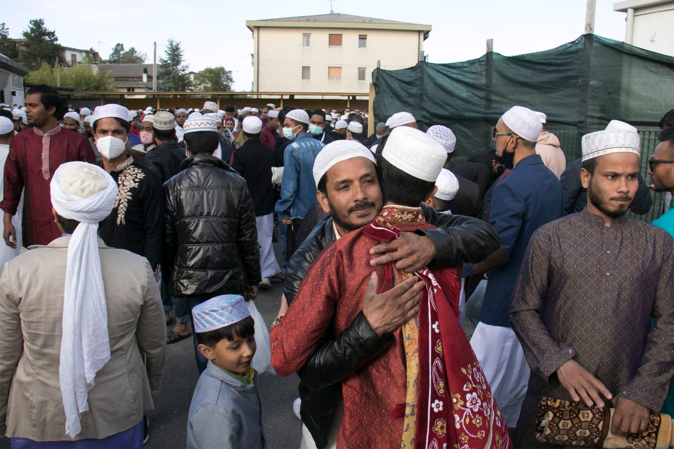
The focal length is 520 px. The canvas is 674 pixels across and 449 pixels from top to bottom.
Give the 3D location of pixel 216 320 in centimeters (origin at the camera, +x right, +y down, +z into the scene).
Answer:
(-64, 51, 273)

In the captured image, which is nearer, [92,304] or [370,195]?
[370,195]

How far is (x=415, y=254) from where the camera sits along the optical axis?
5.05 feet

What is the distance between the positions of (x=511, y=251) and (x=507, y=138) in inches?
33.9

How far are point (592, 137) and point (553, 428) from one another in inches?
56.3

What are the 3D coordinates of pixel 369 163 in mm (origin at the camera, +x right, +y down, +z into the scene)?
(118, -219, 1860)

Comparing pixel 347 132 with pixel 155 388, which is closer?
pixel 155 388

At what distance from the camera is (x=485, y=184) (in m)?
6.19

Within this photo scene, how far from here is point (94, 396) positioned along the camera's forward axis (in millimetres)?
2445

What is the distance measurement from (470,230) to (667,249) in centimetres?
121

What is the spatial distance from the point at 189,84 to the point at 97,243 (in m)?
72.7

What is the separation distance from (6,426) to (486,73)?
714 cm

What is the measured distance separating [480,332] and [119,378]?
7.62ft

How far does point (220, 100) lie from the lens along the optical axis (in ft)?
116

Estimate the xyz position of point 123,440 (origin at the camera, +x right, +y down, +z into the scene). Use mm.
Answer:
(-1067, 1078, 2578)

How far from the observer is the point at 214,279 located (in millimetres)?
3824

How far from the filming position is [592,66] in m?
6.15

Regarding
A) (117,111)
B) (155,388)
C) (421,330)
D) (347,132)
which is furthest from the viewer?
(347,132)

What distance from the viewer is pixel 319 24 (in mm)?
50469

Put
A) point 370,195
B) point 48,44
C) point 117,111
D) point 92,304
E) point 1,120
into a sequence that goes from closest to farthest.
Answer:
point 370,195 → point 92,304 → point 117,111 → point 1,120 → point 48,44

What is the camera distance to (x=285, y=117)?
795 centimetres

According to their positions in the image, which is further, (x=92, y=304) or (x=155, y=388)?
(x=155, y=388)

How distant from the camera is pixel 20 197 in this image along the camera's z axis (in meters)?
4.78
